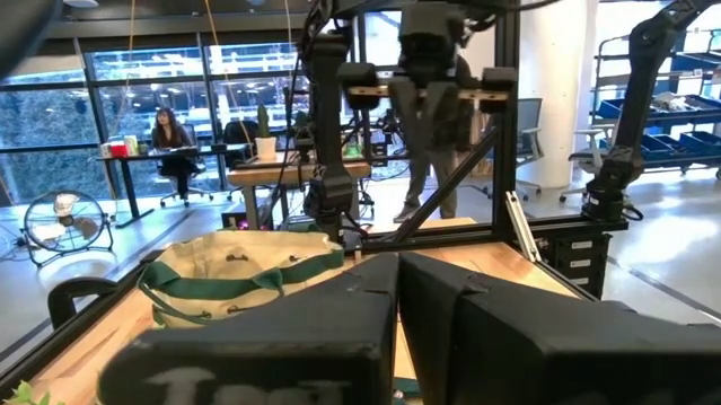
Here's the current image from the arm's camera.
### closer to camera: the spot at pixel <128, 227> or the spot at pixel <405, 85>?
The spot at pixel <405, 85>.

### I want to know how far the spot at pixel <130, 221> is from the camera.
Approx. 4.11 m.

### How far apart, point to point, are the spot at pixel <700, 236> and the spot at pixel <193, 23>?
Approx. 5.38 m.

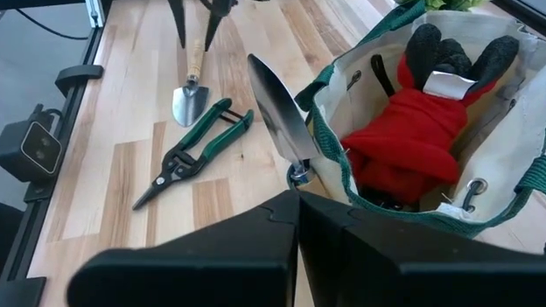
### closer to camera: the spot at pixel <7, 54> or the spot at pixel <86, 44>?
The spot at pixel <86, 44>.

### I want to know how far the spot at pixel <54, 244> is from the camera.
Approx. 0.25 m.

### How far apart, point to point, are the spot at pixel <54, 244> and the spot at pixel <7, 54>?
Approx. 2.61 m.

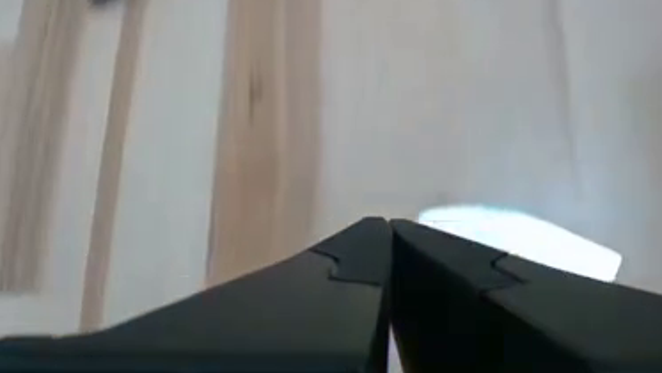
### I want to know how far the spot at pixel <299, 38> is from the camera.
Approx. 0.23 m.

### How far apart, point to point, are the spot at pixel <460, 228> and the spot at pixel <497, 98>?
Approx. 0.05 m.

